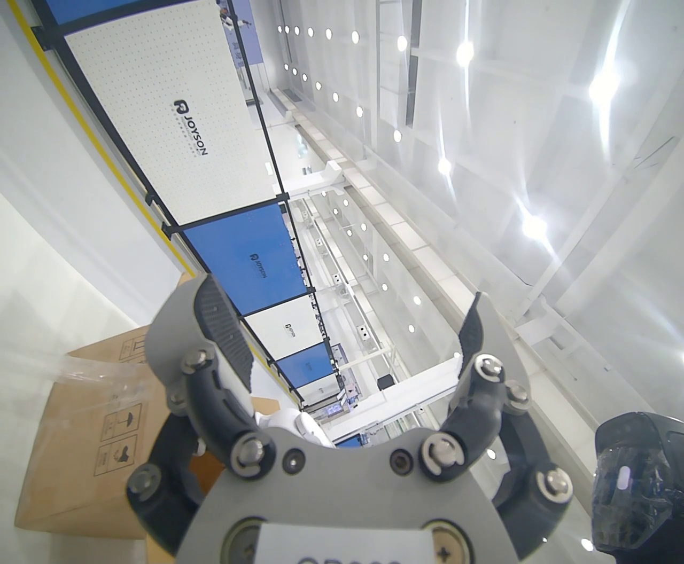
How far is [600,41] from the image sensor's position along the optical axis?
2288mm

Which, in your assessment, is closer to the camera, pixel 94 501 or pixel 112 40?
pixel 94 501

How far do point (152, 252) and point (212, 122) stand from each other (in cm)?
112.1

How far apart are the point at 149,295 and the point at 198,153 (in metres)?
1.178

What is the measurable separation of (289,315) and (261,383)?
41.67 inches

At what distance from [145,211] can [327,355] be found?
3.684m

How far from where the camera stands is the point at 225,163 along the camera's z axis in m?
2.126

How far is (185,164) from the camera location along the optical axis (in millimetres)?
2024

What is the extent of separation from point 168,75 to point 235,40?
0.519m

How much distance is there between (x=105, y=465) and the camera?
0.253 m

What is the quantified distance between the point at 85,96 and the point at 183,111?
0.594 metres

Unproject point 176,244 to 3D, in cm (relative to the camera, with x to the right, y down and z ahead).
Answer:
(-166.5, -36.4, 240.8)

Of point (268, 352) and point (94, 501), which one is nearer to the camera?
point (94, 501)

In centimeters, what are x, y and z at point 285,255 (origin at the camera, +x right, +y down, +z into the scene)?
(-74.3, -31.9, 300.3)

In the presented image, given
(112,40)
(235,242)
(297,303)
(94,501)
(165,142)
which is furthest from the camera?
(297,303)

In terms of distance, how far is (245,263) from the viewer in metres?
2.870

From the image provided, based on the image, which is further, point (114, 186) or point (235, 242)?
point (235, 242)

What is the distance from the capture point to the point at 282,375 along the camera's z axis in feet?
15.633

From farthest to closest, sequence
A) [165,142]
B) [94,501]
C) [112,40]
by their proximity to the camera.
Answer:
[165,142], [112,40], [94,501]

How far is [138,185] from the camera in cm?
204.0

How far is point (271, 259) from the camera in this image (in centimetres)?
297.2

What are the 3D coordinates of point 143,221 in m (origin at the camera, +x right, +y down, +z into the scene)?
(-1.635, -0.478, 1.958)

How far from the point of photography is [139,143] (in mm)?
1827
